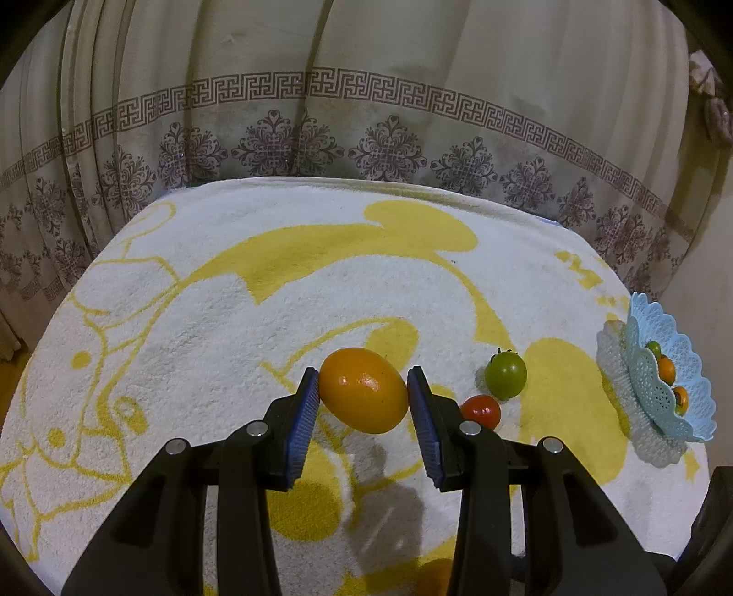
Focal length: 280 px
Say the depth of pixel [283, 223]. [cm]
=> The camera is 29.8 cm from pixel [283, 223].
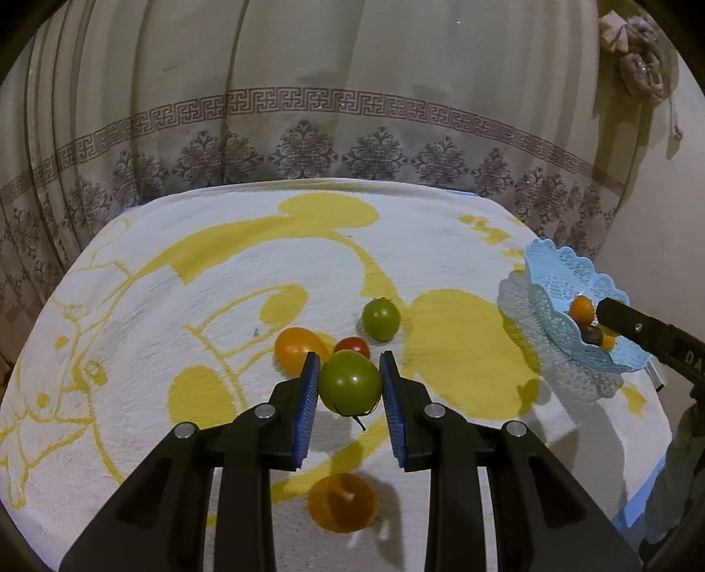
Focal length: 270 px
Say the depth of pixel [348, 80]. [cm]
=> The camera is 39.2 cm from pixel [348, 80].
